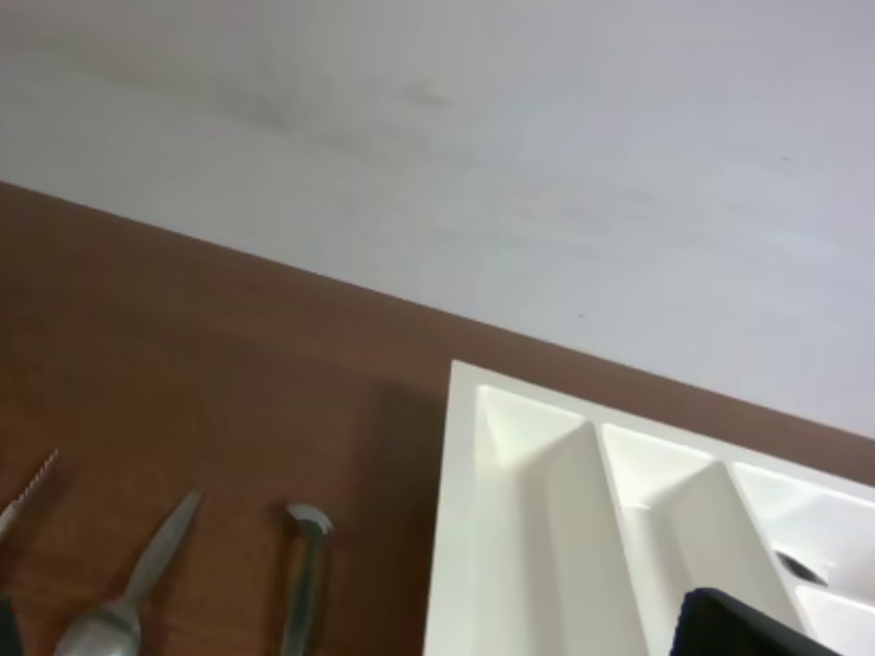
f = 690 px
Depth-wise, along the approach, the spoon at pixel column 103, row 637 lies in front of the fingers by 119 mm.
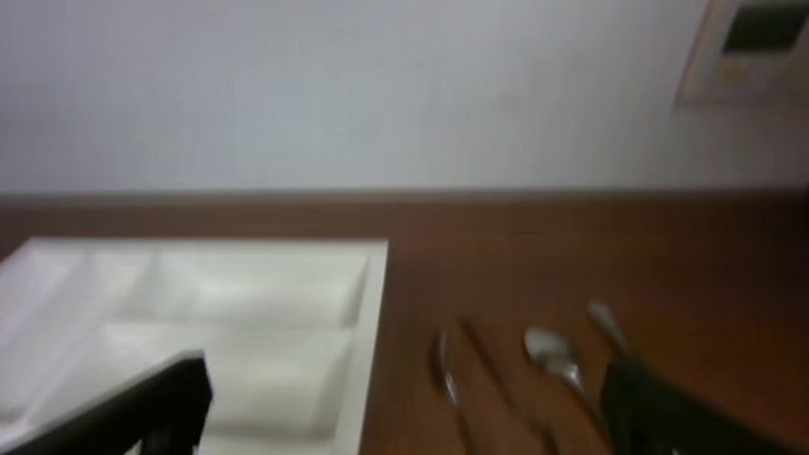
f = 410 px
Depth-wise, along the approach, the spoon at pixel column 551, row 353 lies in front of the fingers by 232 mm.
